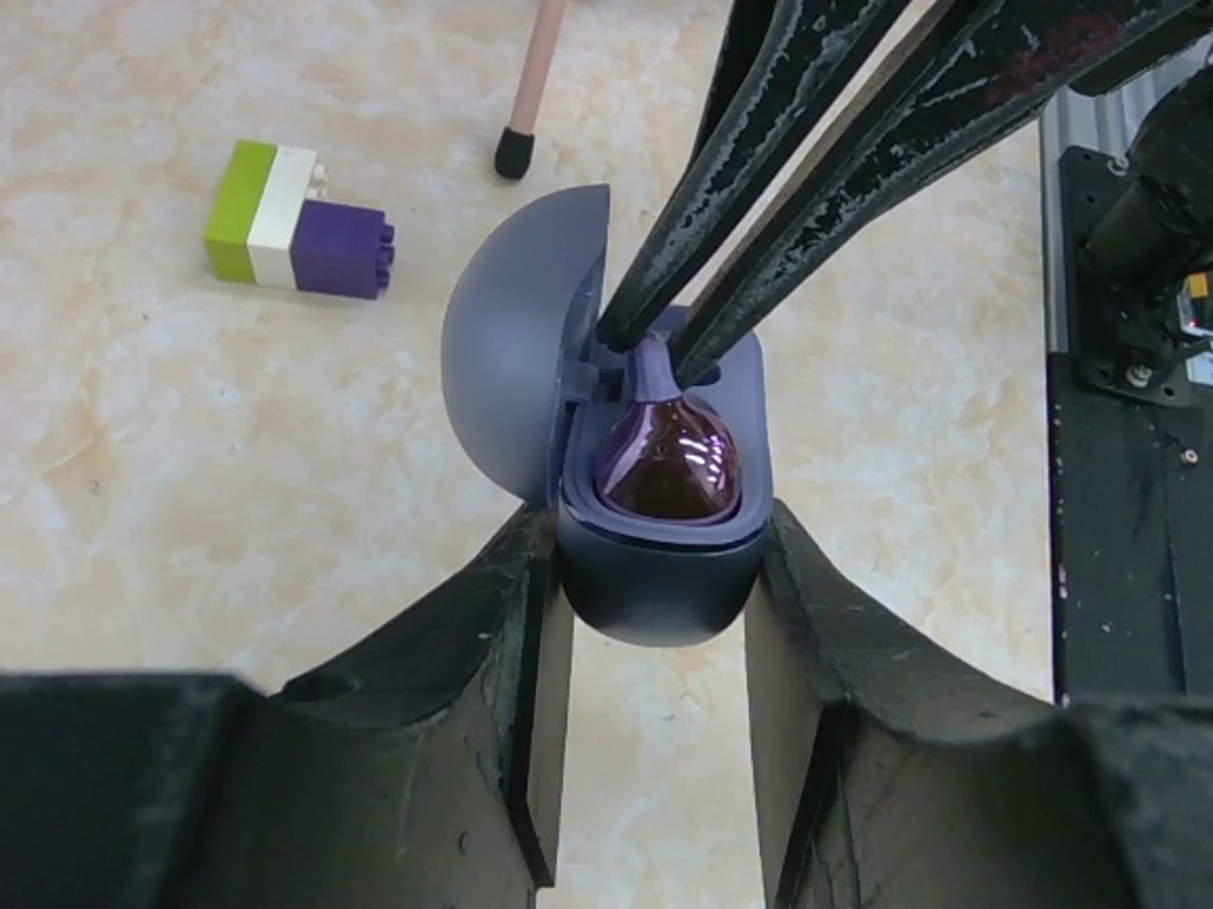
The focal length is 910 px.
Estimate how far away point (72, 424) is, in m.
0.394
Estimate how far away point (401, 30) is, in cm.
55.6
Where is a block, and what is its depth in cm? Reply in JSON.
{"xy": [252, 155], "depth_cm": 44.5}
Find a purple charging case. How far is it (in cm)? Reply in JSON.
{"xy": [657, 576], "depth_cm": 10.8}
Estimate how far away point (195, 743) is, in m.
0.033
